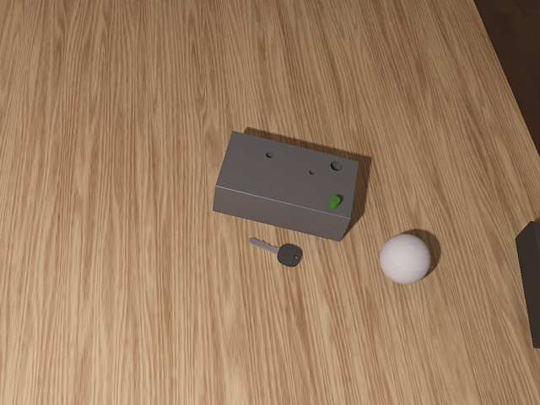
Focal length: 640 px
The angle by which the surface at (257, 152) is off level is 0°.
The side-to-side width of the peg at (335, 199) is 8 mm.
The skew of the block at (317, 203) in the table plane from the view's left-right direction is 11°.
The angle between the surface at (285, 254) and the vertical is 90°.
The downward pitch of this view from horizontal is 55°.
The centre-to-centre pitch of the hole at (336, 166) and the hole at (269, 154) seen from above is 60 mm.
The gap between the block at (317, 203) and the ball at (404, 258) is 34 mm.
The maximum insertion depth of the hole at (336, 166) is 8 mm.
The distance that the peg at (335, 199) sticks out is 9 mm.
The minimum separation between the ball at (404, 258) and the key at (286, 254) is 66 mm.
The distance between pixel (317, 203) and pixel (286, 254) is 52 mm.
